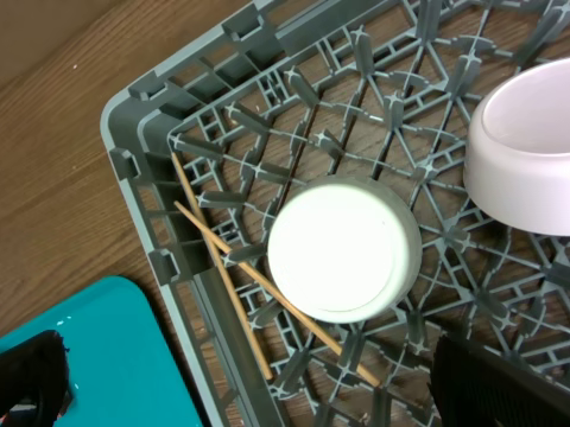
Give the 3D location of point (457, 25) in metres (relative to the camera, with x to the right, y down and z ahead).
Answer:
(0.143, -0.157, 0.333)

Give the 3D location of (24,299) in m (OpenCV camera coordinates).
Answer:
(-0.345, 0.114, 0.477)

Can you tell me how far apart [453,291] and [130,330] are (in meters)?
0.339

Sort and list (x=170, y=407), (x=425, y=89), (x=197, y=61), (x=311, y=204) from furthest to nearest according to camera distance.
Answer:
(x=170, y=407), (x=425, y=89), (x=197, y=61), (x=311, y=204)

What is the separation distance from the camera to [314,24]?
1.060 feet

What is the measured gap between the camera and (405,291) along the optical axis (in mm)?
275

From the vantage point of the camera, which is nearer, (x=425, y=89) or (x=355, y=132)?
(x=425, y=89)

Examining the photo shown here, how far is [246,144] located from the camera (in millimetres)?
383

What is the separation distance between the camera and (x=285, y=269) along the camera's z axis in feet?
0.895

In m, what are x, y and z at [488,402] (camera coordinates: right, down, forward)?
(0.039, 0.037, 0.078)

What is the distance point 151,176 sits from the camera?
1.147ft

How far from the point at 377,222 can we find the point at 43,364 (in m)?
0.217

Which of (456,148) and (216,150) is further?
(216,150)

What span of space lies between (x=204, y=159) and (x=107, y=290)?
0.197 m

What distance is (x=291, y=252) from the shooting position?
0.271 m

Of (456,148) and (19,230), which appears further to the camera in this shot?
(19,230)

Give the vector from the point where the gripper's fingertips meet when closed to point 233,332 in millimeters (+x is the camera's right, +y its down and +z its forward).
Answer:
(-39, 77, 262)

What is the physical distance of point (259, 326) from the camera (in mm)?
342

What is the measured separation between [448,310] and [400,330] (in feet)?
0.140

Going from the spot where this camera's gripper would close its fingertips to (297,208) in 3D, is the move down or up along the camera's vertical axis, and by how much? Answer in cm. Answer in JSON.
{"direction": "up", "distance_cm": 3.8}

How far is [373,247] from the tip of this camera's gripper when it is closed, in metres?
0.182

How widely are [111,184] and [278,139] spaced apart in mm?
212

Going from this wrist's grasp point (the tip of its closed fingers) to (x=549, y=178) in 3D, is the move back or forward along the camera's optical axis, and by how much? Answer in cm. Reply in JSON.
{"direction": "forward", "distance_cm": 12.4}

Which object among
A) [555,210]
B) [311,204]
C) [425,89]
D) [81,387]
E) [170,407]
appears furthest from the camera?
[81,387]

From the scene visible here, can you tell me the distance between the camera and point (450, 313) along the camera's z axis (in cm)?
33.3

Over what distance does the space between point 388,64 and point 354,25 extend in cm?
4.7

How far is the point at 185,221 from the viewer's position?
370 millimetres
